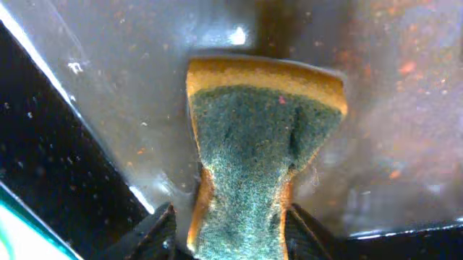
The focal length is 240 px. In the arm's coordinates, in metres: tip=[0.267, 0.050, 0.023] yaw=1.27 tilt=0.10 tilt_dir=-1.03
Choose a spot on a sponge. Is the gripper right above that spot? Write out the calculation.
Sponge: at (264, 137)
Going straight down, the gripper lands at: (232, 176)
Gap right in the picture ≈ 0.011 m
Gap up in the picture ≈ 0.034 m
Picture right, in the arm's axes = (cos(yaw), sin(yaw)) = (cos(1.27), sin(1.27)) = (0.296, 0.955)
Picture up, in the arm's axes = (-sin(yaw), cos(yaw)) = (-0.955, 0.296)
Move = gap right × picture right + gap up × picture up = 0.011 × (0.296, 0.955) + 0.034 × (-0.955, 0.296) = (-0.029, 0.021) m
New position = tip + move = (0.267, 0.050) + (-0.029, 0.021) = (0.238, 0.071) m
Length of the move = √((-0.029)² + 0.021²) = 0.036 m
Lined up (within 0.02 m)? 0.036 ≥ 0.02, so no
